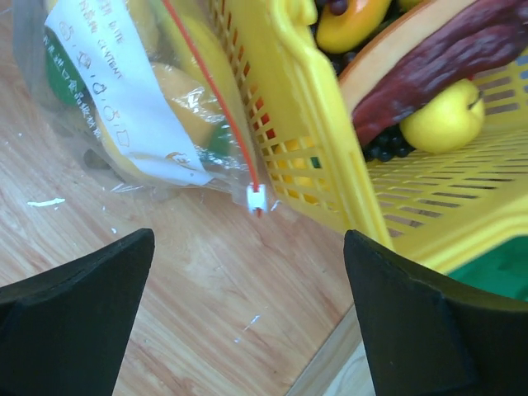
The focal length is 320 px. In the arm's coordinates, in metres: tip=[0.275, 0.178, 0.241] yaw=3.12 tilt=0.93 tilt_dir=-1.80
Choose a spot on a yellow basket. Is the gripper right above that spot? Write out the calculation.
Yellow basket: at (440, 209)
Spot straight below the gripper: (202, 218)
Gap right in the picture ≈ 0.136 m
Gap up in the picture ≈ 0.012 m
Picture right, in the arm's axes = (cos(yaw), sin(yaw)) = (cos(3.12), sin(3.12)) = (-1.000, 0.022)
Picture up, in the arm's axes = (-sin(yaw), cos(yaw)) = (-0.022, -1.000)
Move = gap right · picture right + gap up · picture up = 0.136 · (-1.000, 0.022) + 0.012 · (-0.022, -1.000) = (-0.136, -0.009) m
Target = tip + move = (0.275, 0.178) + (-0.136, -0.009) = (0.139, 0.169) m
Distance to move = √((-0.136)² + (-0.009)²) = 0.136 m
Lined up (within 0.02 m)? 0.136 ≥ 0.02, so no
